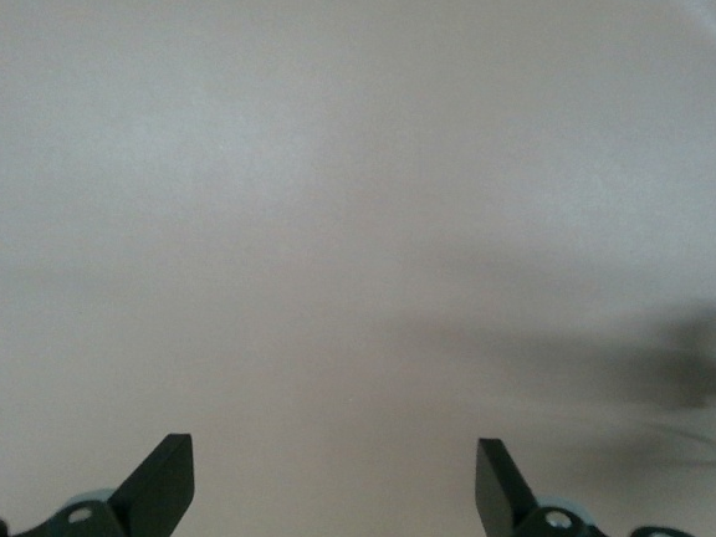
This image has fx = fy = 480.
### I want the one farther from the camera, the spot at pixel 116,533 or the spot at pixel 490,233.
spot at pixel 490,233

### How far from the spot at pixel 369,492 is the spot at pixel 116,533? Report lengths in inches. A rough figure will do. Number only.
23

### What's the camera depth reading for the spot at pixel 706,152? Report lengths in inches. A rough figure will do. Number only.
22

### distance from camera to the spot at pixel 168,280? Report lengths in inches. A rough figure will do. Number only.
23

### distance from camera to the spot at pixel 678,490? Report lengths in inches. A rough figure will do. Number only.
25

